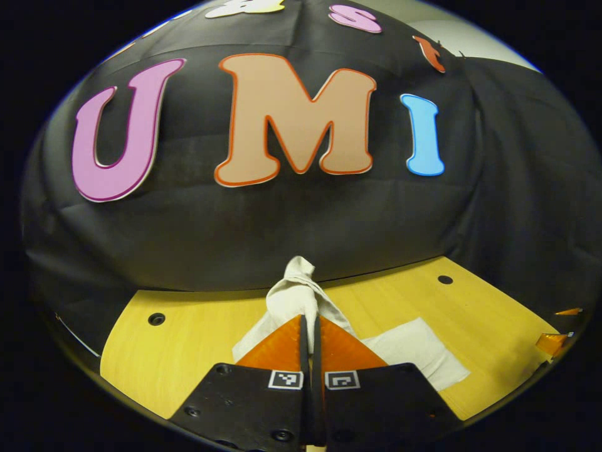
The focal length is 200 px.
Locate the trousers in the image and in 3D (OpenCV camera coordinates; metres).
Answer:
[295,295], at (-0.005, 0.062, 0.149)

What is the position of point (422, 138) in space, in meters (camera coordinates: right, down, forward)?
(0.302, -0.256, 0.396)

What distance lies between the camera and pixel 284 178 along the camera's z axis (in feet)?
1.128

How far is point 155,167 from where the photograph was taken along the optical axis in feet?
0.863

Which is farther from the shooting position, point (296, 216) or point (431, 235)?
point (431, 235)

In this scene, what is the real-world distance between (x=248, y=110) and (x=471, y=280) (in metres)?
0.795

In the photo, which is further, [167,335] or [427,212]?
[427,212]

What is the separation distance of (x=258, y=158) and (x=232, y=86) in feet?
0.531

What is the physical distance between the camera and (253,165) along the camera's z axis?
0.315m

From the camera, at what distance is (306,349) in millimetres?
87

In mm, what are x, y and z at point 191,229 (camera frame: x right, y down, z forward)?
(-206, 6, 338)

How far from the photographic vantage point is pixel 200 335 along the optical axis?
1.127ft

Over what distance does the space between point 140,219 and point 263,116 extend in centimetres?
30.9

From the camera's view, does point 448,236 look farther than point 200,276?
Yes

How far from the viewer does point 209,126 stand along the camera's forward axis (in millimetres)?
268

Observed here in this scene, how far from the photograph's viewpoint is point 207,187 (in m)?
0.310

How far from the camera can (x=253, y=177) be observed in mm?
325

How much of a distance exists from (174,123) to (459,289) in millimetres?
820
